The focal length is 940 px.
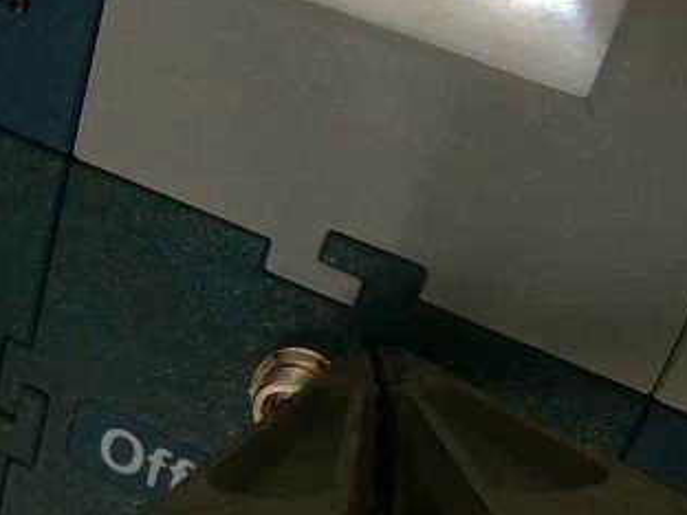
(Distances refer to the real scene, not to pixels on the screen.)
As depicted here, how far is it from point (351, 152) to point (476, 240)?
2.3cm

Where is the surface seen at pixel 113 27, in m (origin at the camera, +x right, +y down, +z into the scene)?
(-0.036, -0.036, 0.145)

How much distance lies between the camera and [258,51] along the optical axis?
0.14m

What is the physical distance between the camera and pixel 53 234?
0.527 feet

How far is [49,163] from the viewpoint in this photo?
0.16 metres

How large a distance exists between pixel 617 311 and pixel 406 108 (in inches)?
1.67

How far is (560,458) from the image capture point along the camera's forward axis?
0.258 feet

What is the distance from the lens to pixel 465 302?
0.14m

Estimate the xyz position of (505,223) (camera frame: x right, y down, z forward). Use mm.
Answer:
(24, -5, 137)

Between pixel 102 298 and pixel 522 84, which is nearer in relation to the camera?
pixel 522 84

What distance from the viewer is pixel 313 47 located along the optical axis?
0.14m

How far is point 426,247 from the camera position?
0.14 metres

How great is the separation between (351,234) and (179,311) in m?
0.03

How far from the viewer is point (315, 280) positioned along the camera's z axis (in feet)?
0.49
